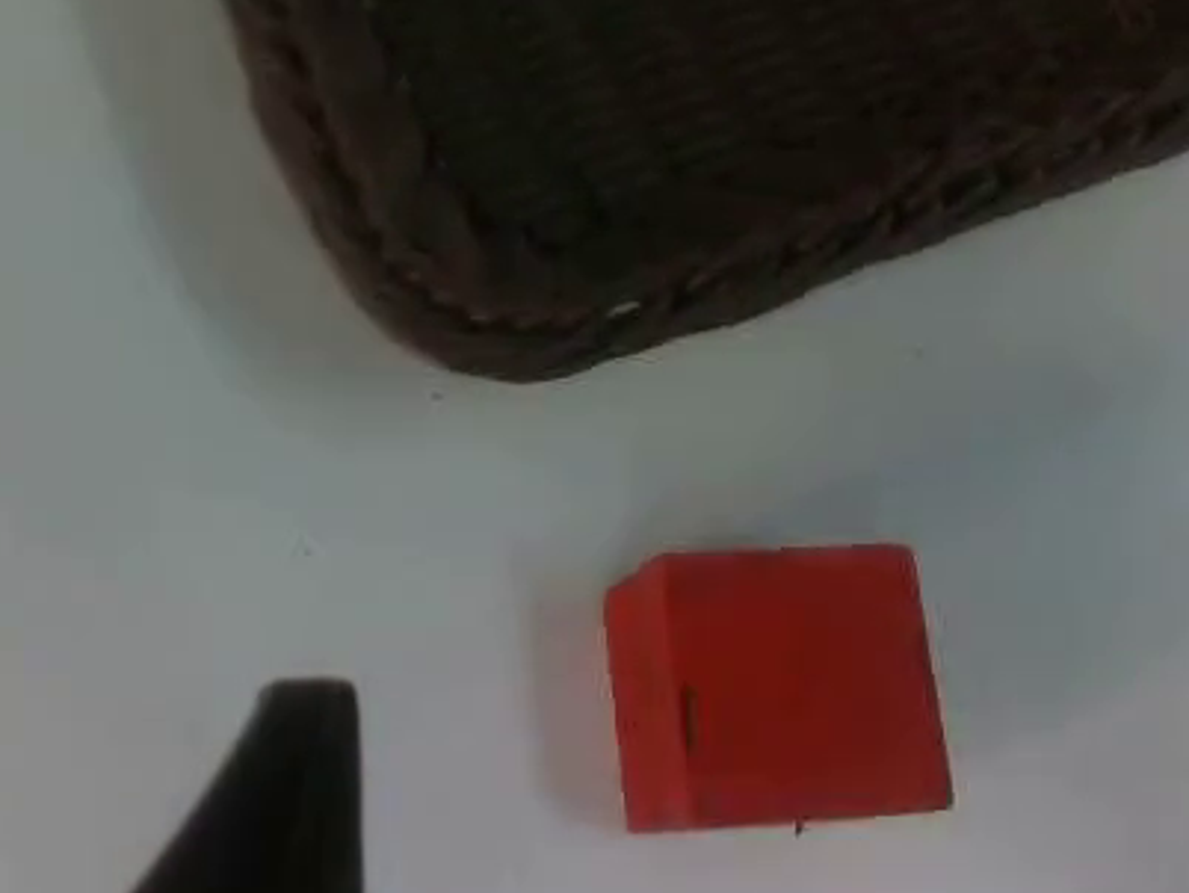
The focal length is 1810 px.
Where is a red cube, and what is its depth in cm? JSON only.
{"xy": [779, 687], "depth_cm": 33.1}
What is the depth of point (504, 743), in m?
0.37
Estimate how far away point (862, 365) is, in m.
0.41
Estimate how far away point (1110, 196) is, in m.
0.43
